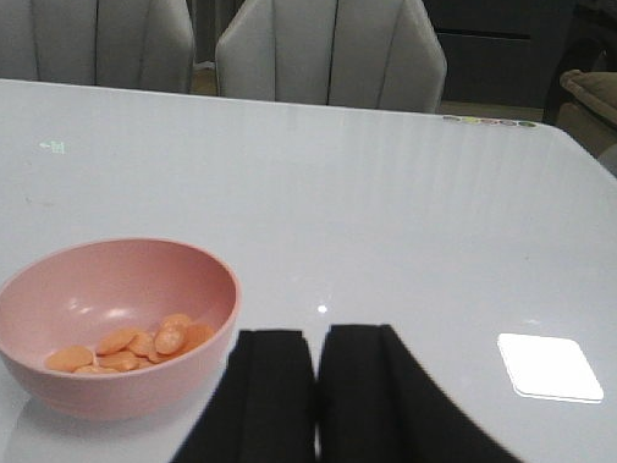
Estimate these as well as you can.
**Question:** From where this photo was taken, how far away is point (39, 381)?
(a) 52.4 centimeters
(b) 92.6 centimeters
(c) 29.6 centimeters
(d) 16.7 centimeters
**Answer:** (c)

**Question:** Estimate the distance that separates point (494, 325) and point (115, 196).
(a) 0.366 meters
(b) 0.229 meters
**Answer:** (a)

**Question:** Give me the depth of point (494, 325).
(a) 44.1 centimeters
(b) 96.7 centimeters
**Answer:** (a)

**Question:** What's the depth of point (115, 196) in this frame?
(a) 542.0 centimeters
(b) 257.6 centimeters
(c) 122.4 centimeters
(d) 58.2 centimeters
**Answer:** (d)

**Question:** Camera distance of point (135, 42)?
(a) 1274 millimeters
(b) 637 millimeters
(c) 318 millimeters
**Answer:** (a)

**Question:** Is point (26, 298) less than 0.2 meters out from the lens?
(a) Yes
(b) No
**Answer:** (b)

